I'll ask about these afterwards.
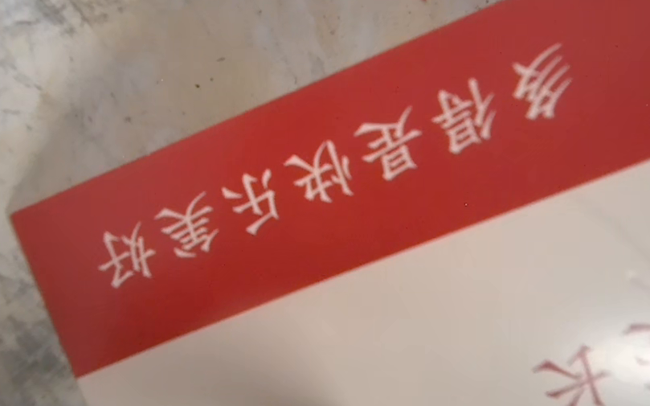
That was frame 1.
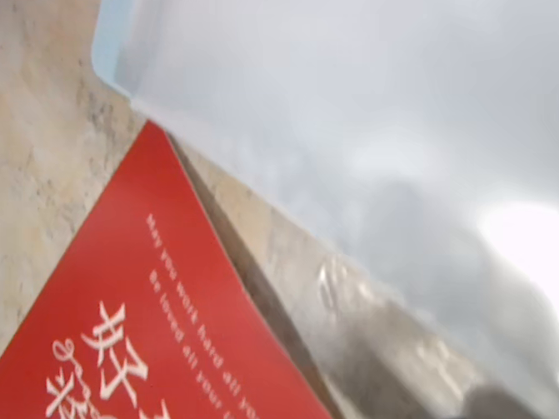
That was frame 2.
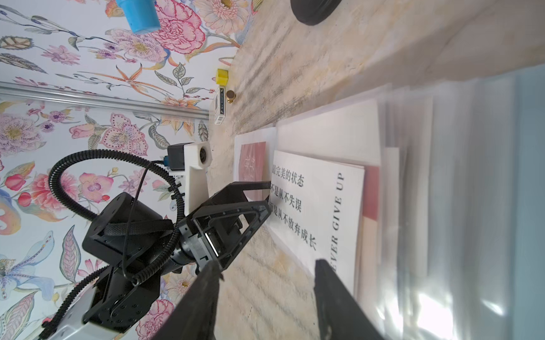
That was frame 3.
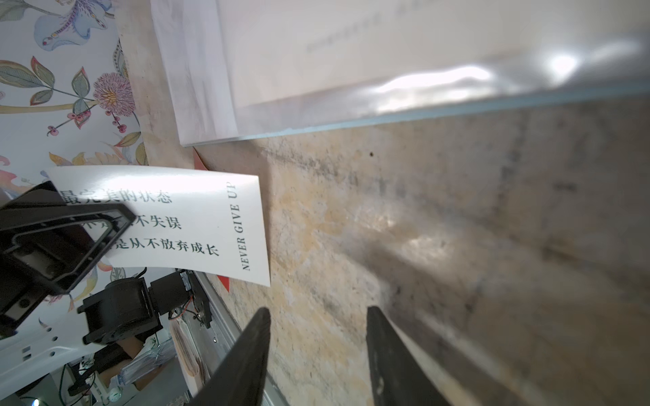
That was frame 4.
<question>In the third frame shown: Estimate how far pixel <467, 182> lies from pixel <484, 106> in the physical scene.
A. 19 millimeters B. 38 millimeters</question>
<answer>B. 38 millimeters</answer>
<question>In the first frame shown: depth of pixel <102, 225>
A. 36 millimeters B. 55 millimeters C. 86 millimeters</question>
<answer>C. 86 millimeters</answer>
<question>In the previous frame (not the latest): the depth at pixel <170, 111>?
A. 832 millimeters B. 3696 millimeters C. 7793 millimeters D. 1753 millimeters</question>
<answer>A. 832 millimeters</answer>
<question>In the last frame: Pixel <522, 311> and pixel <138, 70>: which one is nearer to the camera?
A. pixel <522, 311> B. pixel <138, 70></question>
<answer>A. pixel <522, 311></answer>
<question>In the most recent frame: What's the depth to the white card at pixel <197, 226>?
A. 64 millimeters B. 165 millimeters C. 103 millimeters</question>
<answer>B. 165 millimeters</answer>
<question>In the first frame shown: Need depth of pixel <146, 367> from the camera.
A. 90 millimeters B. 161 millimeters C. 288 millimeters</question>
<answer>A. 90 millimeters</answer>
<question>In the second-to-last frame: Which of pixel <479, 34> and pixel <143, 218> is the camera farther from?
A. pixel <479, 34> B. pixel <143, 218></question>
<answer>B. pixel <143, 218></answer>
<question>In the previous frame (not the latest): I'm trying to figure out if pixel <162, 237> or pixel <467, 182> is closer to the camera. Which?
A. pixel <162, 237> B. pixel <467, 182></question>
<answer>B. pixel <467, 182></answer>
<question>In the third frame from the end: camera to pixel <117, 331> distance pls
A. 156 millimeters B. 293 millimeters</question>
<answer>A. 156 millimeters</answer>
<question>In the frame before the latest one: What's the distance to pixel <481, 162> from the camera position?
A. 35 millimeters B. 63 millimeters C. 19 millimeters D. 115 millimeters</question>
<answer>D. 115 millimeters</answer>
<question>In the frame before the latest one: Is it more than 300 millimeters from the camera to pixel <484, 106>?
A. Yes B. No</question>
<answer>B. No</answer>
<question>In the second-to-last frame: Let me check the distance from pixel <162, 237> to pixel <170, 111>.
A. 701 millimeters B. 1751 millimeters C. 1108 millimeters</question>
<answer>A. 701 millimeters</answer>
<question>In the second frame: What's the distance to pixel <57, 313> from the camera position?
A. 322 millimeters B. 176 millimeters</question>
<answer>B. 176 millimeters</answer>
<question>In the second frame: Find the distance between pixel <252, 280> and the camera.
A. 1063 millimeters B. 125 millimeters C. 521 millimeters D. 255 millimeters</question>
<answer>B. 125 millimeters</answer>
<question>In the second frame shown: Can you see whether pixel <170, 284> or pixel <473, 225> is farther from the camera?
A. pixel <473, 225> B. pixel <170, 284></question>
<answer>B. pixel <170, 284></answer>
